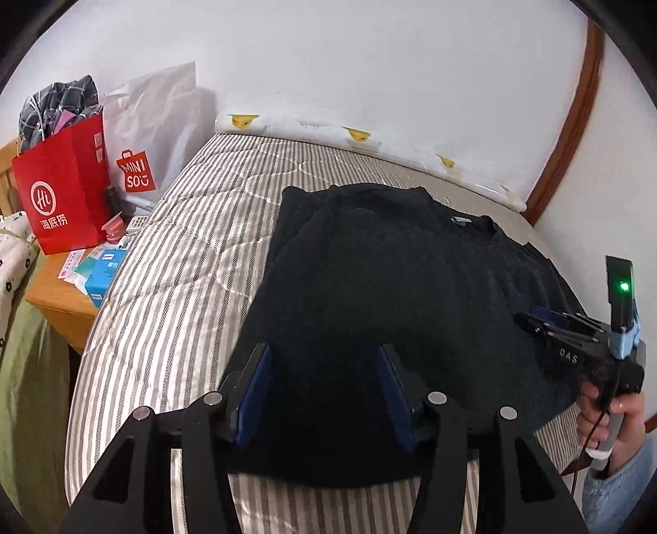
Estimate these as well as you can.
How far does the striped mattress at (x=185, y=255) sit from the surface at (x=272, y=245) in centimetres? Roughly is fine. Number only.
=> 8
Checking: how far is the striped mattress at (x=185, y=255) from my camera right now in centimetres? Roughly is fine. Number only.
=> 20
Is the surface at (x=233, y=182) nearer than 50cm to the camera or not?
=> yep
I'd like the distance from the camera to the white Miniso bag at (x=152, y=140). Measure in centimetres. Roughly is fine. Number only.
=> 33
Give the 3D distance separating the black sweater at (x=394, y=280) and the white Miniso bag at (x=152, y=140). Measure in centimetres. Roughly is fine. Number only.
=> 47
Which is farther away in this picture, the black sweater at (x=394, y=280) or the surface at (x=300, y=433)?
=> black sweater at (x=394, y=280)
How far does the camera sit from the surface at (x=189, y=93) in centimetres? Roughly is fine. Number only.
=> 33
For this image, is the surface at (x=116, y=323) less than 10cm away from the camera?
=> nope
